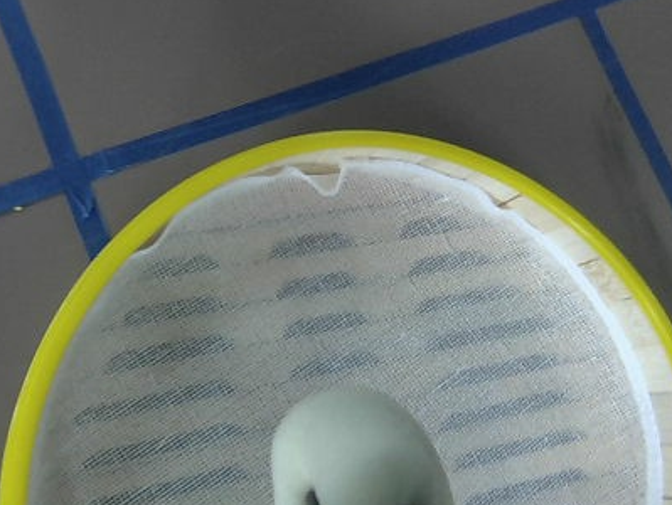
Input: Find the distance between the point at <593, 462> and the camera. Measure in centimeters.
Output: about 29.0 cm
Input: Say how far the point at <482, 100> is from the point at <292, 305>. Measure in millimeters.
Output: about 131 mm
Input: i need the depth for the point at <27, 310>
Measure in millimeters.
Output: about 270 mm
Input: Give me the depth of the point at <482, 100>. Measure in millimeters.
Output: about 339 mm
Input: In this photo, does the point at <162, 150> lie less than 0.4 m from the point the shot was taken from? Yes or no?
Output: yes
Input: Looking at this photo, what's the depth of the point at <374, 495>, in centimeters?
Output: about 14.8 cm
